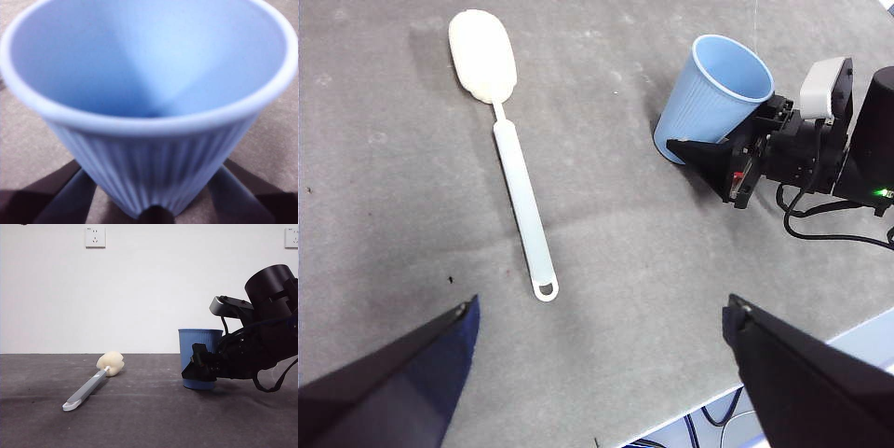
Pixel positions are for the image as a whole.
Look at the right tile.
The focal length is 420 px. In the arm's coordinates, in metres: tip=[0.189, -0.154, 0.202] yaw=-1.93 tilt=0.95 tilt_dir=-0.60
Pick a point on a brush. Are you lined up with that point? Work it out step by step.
Brush: at (516, 187)
Going straight down, the gripper lands at: (512, 408)
Offset right in the image ≈ -0.019 m
Offset up in the image ≈ 0.167 m
Image right, in the arm's axes = (cos(yaw), sin(yaw)) = (cos(-1.93), sin(-1.93)) = (-0.352, -0.936)
Image up, in the arm's axes = (-sin(yaw), cos(yaw)) = (0.936, -0.352)
Move = offset right × image right + offset up × image up = -0.019 × (-0.352, -0.936) + 0.167 × (0.936, -0.352) = (0.163, -0.041) m
New position = tip + move = (0.189, -0.154) + (0.163, -0.041) = (0.352, -0.195) m
Distance to move = √(0.163² + (-0.041)²) = 0.168 m
Lined up (within 0.02 m)? 0.168 ≥ 0.02, so no
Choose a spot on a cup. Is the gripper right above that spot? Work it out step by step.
Cup: at (718, 87)
Going straight down, the gripper lands at: (512, 408)
Offset right in the image ≈ 0.124 m
Offset up in the image ≈ 0.229 m
Image right, in the arm's axes = (cos(yaw), sin(yaw)) = (cos(-1.93), sin(-1.93)) = (-0.352, -0.936)
Image up, in the arm's axes = (-sin(yaw), cos(yaw)) = (0.936, -0.352)
Move = offset right × image right + offset up × image up = 0.124 × (-0.352, -0.936) + 0.229 × (0.936, -0.352) = (0.171, -0.197) m
New position = tip + move = (0.189, -0.154) + (0.171, -0.197) = (0.360, -0.351) m
Distance to move = √(0.171² + (-0.197)²) = 0.261 m
Lined up (within 0.02 m)? 0.261 ≥ 0.02, so no
